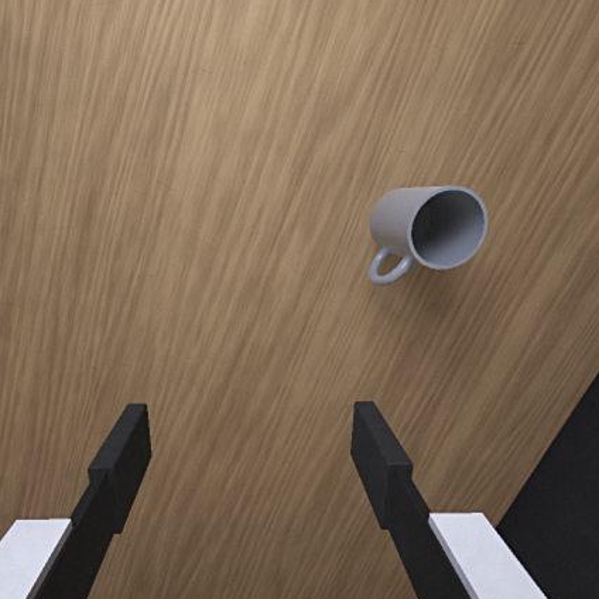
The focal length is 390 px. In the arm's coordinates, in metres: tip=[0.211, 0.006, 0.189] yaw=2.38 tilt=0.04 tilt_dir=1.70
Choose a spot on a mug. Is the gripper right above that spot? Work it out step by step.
Mug: at (433, 230)
Going straight down, the gripper lands at: (242, 283)
Offset right in the picture ~ 0.198 m
Offset up in the picture ~ 0.058 m
Picture right, in the arm's axes = (cos(yaw), sin(yaw)) = (cos(2.38), sin(2.38)) = (-0.724, 0.690)
Picture up, in the arm's axes = (-sin(yaw), cos(yaw)) = (-0.690, -0.724)
Move = offset right * picture right + offset up * picture up = 0.198 * (-0.724, 0.690) + 0.058 * (-0.690, -0.724) = (-0.183, 0.095) m
Target = tip + move = (0.211, 0.006) + (-0.183, 0.095) = (0.028, 0.101) m
Distance to move = sqrt((-0.183)**2 + 0.095**2) = 0.206 m
Lined up (within 0.02 m)? 0.206 >= 0.02, so no
